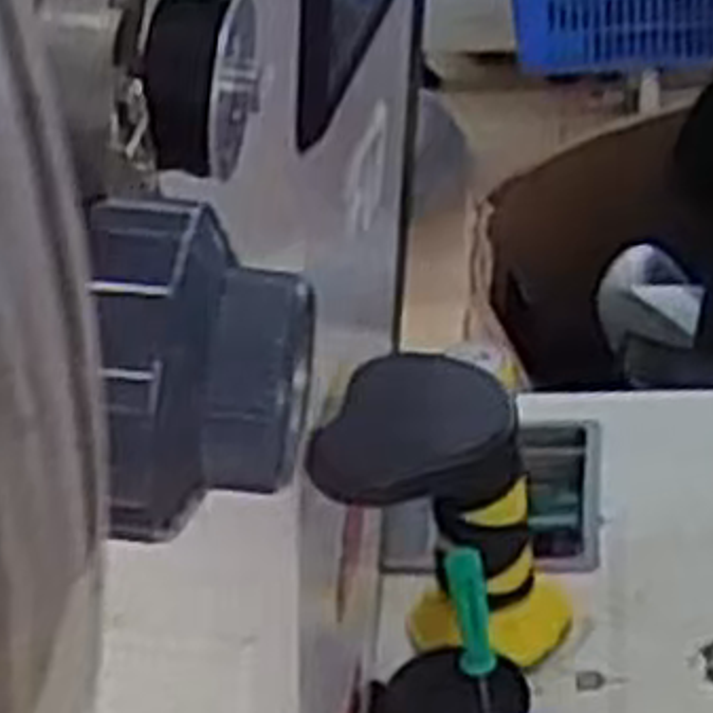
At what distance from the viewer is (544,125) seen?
2.91 metres

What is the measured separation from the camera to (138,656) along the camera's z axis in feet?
1.30

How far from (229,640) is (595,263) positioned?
2.544ft

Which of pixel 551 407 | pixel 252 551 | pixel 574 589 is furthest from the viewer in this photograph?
pixel 551 407

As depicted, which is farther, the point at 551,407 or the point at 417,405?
the point at 551,407

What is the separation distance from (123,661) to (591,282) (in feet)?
2.54

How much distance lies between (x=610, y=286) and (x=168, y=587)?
0.76 m

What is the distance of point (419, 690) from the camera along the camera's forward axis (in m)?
0.61

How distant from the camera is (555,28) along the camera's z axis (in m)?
2.75

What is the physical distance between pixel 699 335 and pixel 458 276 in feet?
5.42

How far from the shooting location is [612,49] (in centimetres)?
275.5

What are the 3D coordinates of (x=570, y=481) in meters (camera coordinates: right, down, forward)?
(0.094, 0.055, 0.725)

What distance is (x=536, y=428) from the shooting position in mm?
751

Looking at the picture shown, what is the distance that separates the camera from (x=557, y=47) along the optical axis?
108.47 inches

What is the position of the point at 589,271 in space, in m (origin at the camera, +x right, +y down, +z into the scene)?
(0.160, -0.058, 1.129)

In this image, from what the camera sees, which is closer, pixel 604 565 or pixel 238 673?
pixel 238 673

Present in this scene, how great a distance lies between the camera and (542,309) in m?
1.13

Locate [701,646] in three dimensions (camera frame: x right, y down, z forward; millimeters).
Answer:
(129, 109, 616)

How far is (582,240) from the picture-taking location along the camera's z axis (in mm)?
1121

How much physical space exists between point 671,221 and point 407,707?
0.59 meters

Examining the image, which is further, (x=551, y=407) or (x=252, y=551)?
(x=551, y=407)

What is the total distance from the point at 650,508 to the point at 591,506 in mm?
26

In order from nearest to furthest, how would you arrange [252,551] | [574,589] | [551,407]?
[252,551], [574,589], [551,407]
